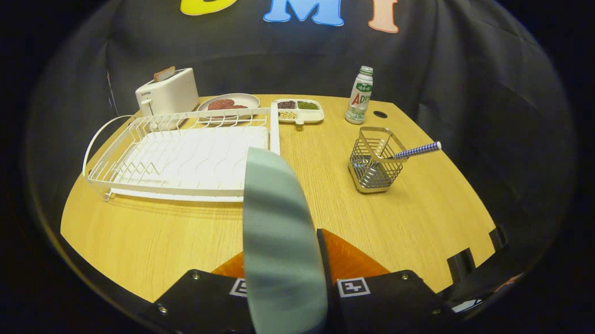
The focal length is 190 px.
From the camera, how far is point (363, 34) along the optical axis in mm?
616

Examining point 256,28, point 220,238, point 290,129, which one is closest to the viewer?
point 220,238

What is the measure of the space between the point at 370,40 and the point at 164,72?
0.874 meters

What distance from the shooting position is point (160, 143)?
1.299 ft

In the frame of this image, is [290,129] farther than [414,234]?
Yes

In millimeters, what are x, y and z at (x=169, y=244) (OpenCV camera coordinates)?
(-197, 139, 213)

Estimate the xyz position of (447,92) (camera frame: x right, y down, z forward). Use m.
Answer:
(0.747, -0.416, 0.633)

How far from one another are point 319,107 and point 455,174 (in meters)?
0.479

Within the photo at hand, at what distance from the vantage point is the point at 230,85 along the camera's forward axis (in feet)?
2.367

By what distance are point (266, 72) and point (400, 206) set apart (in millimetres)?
766

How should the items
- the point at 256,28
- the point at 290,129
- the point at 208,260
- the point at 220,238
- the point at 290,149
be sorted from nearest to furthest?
the point at 208,260 < the point at 220,238 < the point at 290,149 < the point at 290,129 < the point at 256,28

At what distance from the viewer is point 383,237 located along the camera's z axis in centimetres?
24.8

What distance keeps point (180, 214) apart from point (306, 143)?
1.068 ft

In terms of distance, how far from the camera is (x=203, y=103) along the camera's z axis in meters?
0.541

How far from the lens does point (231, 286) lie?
67 millimetres

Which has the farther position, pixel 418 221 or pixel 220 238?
pixel 418 221

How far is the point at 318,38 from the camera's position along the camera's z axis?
62.8cm

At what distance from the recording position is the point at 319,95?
833mm

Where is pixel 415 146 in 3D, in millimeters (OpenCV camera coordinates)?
(346, -66, 471)

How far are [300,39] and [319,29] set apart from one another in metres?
0.101

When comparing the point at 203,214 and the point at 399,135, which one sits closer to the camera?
the point at 203,214

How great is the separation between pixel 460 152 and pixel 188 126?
3.621 feet

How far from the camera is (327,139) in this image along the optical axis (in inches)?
18.28
